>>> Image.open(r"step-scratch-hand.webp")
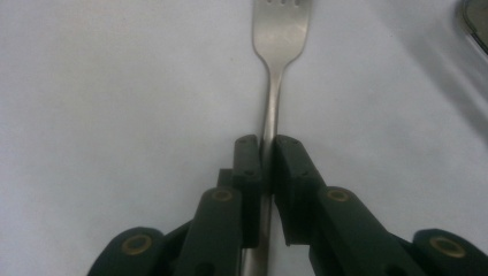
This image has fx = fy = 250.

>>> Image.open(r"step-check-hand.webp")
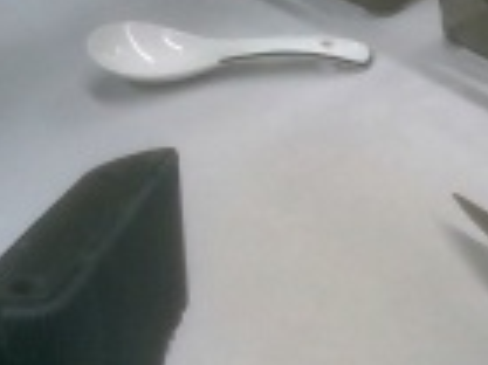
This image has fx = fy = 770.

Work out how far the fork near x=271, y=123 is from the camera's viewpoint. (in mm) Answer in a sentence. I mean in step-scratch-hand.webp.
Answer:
The picture puts the fork near x=271, y=123 at a depth of 103 millimeters.
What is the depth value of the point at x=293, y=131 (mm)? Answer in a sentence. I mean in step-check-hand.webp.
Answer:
In camera coordinates, the point at x=293, y=131 has a depth of 320 millimeters.
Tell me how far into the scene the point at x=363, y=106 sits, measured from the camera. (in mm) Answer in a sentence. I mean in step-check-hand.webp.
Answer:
The estimated depth of the point at x=363, y=106 from the camera is 320 millimeters.
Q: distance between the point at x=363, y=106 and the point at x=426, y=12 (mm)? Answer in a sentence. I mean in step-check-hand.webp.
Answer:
The segment joining the point at x=363, y=106 and the point at x=426, y=12 has a length of 79 millimeters.
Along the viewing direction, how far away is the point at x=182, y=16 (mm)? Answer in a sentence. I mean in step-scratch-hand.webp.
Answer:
The depth of the point at x=182, y=16 is 111 millimeters.
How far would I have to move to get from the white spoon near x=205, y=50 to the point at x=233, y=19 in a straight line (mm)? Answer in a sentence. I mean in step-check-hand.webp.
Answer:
The vector from the white spoon near x=205, y=50 to the point at x=233, y=19 has a length of 43 millimeters.
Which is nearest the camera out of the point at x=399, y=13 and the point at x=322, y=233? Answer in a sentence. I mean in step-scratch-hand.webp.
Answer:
Of the point at x=399, y=13 and the point at x=322, y=233, nearest the camera position is the point at x=322, y=233.
